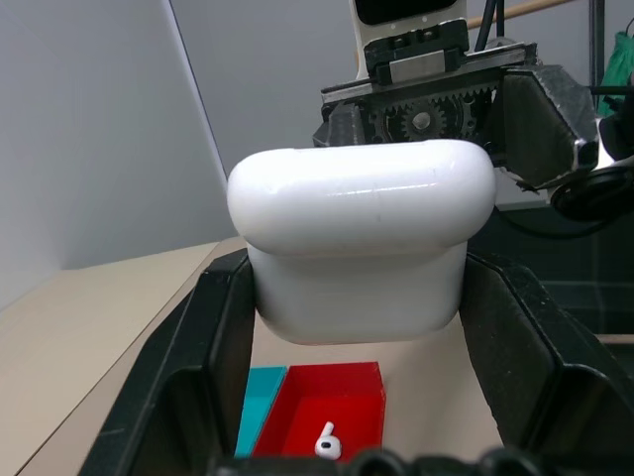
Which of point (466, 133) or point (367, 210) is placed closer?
point (367, 210)

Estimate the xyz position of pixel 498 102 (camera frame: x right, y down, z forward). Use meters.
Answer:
(0.062, -0.047, 0.132)

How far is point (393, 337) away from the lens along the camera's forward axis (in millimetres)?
93

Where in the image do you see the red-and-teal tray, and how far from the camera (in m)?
[333,406], 0.293 m

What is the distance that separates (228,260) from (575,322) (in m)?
0.068

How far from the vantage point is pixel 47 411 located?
1.226 feet

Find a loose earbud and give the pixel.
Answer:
[325,442]

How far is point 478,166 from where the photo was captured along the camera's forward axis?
0.069m

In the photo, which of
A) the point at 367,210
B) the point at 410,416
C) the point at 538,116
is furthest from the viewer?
the point at 410,416

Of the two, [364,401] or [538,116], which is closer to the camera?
[538,116]

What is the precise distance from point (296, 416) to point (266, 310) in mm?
233

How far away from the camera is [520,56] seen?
129 millimetres

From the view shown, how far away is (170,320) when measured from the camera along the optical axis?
68 mm

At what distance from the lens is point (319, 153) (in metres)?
0.072

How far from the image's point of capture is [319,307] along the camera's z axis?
8.8cm

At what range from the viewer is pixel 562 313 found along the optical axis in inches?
2.58

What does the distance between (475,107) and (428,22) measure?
0.035 meters

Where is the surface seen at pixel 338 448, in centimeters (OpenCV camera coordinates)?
(1.4, 13.3, 24.8)
